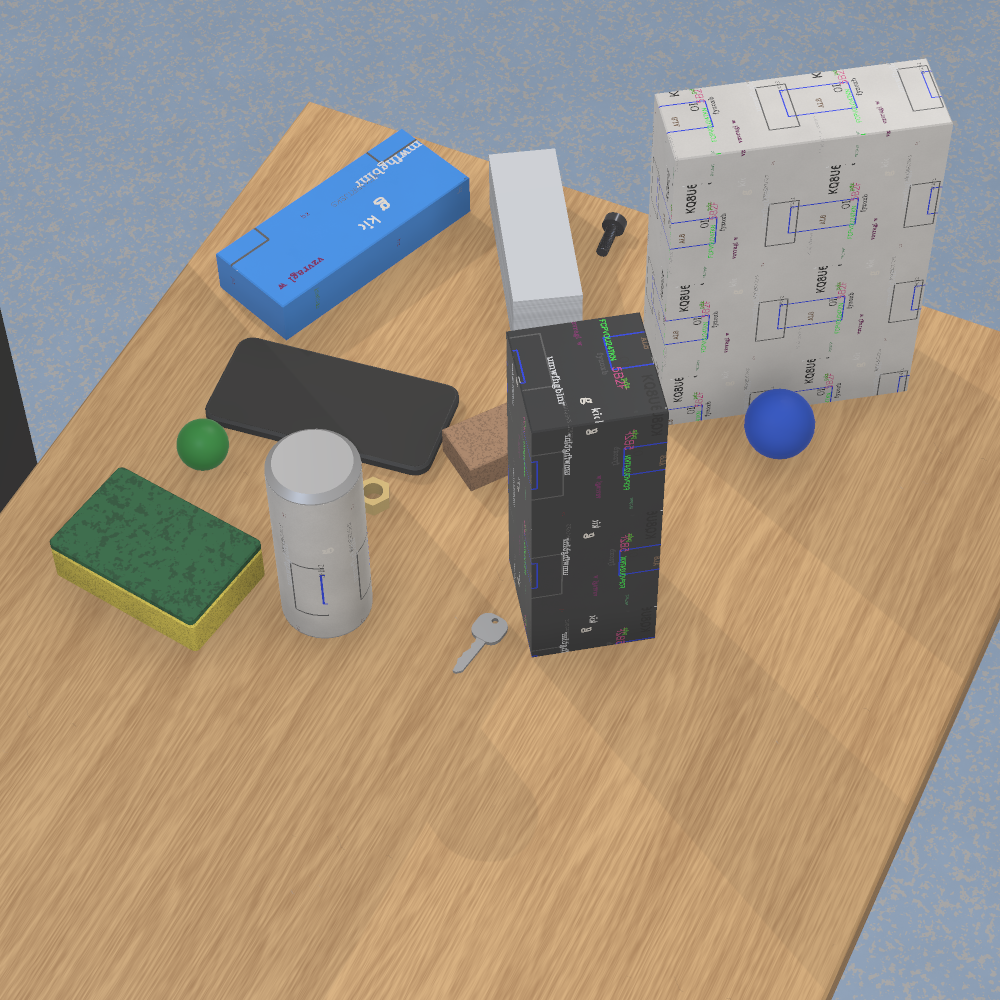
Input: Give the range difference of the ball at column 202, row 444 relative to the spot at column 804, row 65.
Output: Approximately -5.2 feet.
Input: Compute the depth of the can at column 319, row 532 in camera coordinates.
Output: Approximately 4.7 feet.
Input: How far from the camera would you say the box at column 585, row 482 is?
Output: Approximately 4.5 feet.
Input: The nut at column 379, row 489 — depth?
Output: Approximately 5.2 feet.
